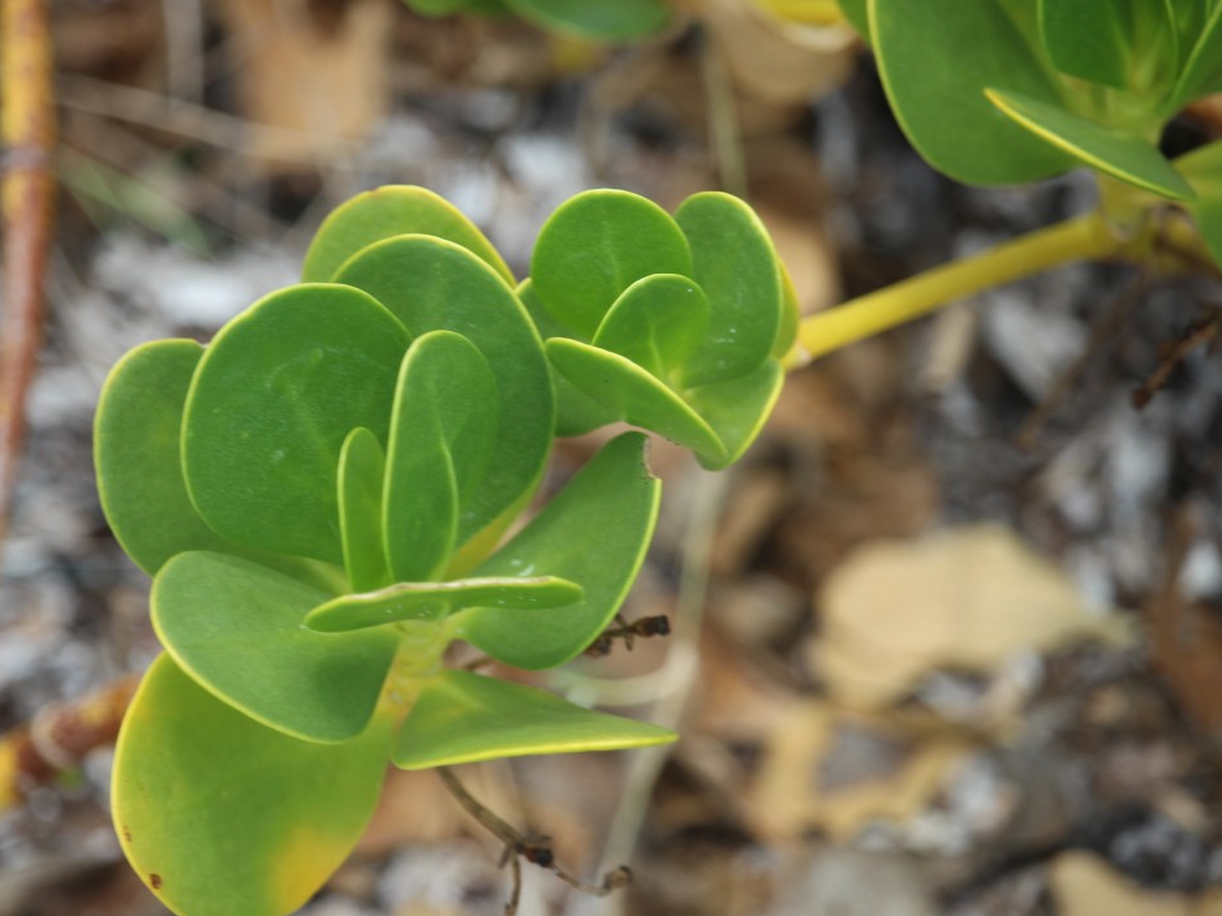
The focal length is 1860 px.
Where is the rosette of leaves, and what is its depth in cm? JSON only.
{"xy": [390, 524], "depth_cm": 36.3}
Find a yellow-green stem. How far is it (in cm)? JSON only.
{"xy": [954, 284], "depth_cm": 43.2}
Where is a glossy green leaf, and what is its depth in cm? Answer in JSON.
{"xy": [494, 334], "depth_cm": 37.7}
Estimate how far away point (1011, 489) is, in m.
0.693
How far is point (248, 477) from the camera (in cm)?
37.4
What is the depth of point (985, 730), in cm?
65.9
